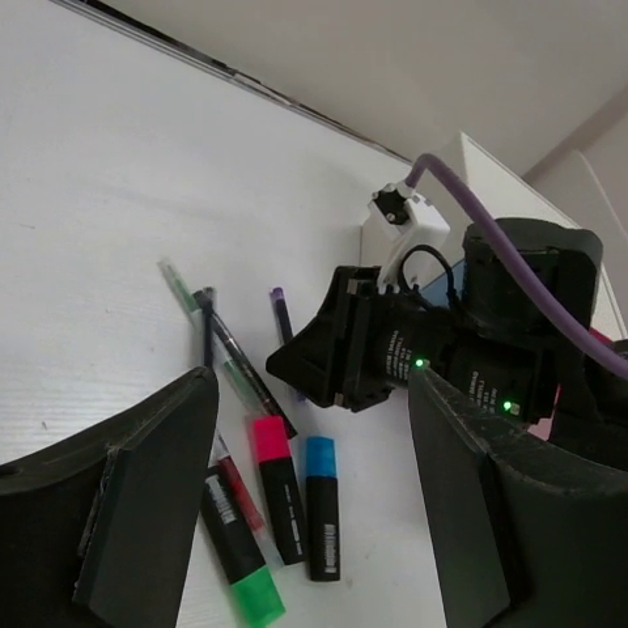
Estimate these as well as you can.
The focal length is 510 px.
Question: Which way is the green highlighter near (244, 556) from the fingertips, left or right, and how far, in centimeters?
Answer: Left 5.1 cm.

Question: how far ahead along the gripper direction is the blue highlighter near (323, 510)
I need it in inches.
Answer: Approximately 1.9 in.

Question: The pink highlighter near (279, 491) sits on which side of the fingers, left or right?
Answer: Left.

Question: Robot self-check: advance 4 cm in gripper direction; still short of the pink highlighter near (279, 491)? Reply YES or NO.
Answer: YES.

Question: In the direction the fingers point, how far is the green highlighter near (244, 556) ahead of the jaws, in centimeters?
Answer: Approximately 0.8 cm.

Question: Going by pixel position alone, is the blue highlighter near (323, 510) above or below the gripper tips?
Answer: Below.

